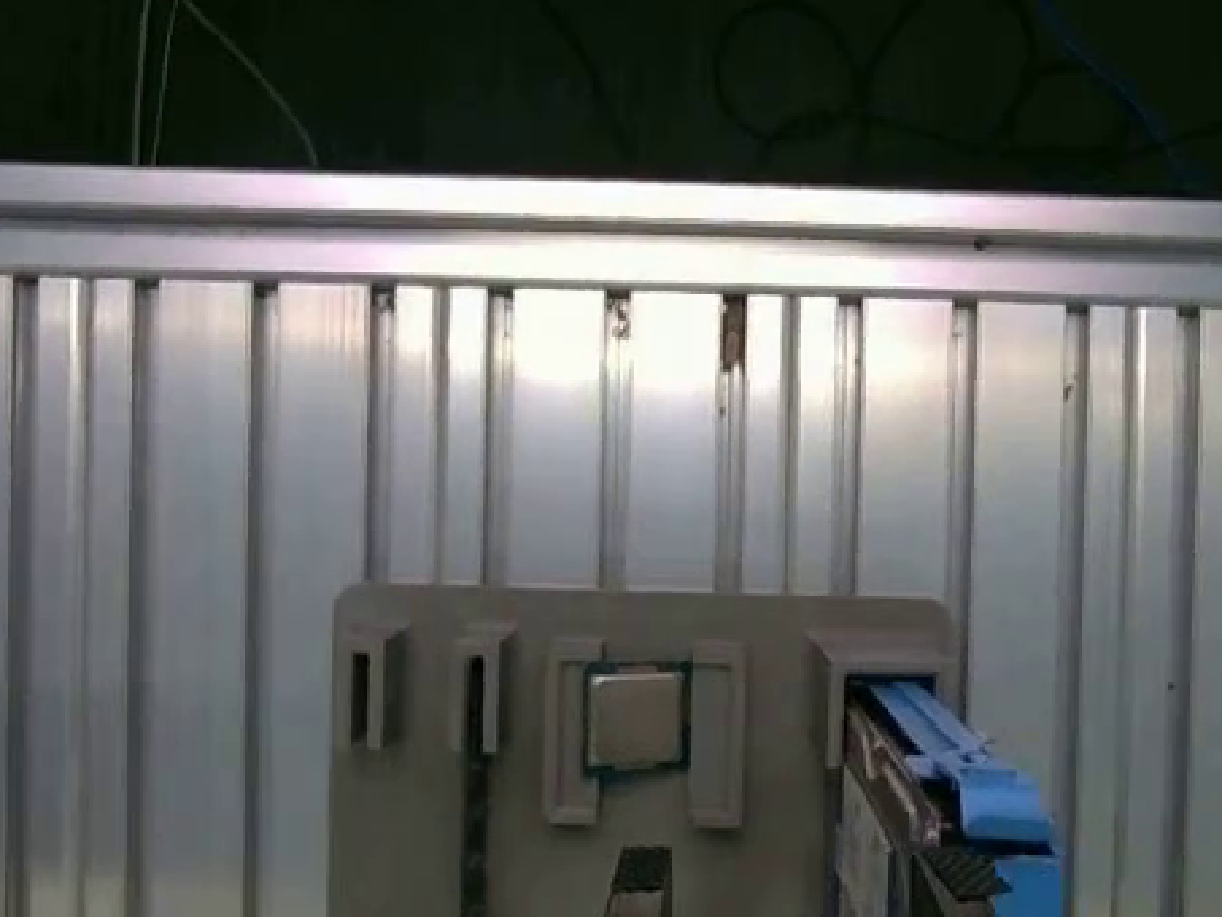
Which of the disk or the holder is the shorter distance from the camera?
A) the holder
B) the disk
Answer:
B) the disk
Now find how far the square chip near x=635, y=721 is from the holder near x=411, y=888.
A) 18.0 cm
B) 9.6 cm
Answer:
B) 9.6 cm
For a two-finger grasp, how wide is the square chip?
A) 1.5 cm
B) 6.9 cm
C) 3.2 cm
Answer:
C) 3.2 cm
